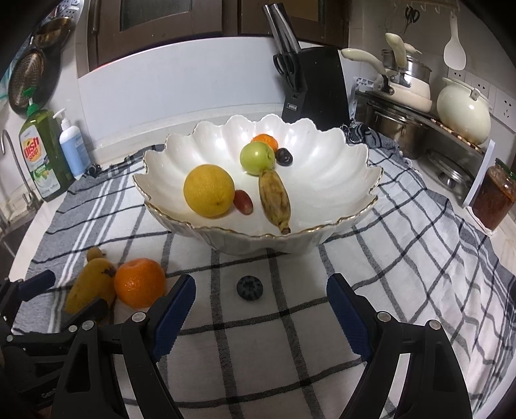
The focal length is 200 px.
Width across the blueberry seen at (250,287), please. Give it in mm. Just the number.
22
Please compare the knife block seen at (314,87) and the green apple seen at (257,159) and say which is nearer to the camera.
green apple
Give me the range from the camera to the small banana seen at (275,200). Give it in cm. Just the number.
20.3
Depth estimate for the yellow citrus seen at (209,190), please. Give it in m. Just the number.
0.185
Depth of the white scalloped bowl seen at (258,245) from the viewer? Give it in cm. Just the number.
13.9
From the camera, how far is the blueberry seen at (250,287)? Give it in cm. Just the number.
15.3
